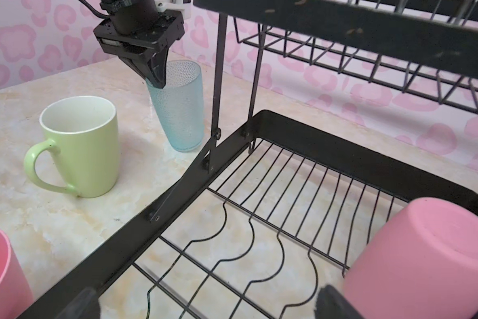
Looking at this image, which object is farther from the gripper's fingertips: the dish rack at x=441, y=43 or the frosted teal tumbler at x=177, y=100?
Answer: frosted teal tumbler
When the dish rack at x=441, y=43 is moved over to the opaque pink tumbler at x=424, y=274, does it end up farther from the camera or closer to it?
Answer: farther
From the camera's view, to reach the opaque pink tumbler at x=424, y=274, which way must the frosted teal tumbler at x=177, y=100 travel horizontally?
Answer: right
